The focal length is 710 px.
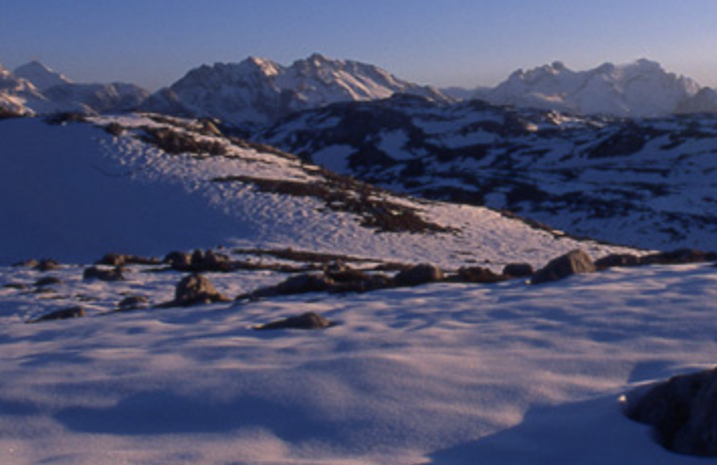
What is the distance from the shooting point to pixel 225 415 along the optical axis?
5752mm

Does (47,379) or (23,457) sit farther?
(47,379)

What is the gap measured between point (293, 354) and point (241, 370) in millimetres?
698

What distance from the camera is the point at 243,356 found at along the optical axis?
7420 millimetres

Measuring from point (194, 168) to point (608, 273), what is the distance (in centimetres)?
2645

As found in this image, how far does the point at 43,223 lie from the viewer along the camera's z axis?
97.2ft

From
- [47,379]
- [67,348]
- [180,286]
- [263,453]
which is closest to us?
[263,453]

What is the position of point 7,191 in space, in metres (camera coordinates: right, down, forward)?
(-13.74, -1.88, 32.41)

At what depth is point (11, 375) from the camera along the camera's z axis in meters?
7.25

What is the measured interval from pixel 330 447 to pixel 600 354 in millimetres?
2685

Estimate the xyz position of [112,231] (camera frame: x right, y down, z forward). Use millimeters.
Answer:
(-8590, -180, 28468)

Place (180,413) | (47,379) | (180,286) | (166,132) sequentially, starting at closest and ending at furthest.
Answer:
(180,413) < (47,379) < (180,286) < (166,132)

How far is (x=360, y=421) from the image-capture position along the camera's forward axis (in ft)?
17.4

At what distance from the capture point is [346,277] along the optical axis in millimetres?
13832

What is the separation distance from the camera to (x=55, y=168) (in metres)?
34.2

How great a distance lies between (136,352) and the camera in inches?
317

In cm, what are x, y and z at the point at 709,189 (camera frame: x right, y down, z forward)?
(3123, -367, 5817)

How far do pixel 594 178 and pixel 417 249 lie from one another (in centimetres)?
4739

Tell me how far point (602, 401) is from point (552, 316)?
114 inches

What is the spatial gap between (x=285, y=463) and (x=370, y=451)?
55 centimetres

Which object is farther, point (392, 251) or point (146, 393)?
point (392, 251)

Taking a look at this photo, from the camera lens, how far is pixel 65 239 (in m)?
28.3

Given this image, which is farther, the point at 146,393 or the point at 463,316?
the point at 463,316
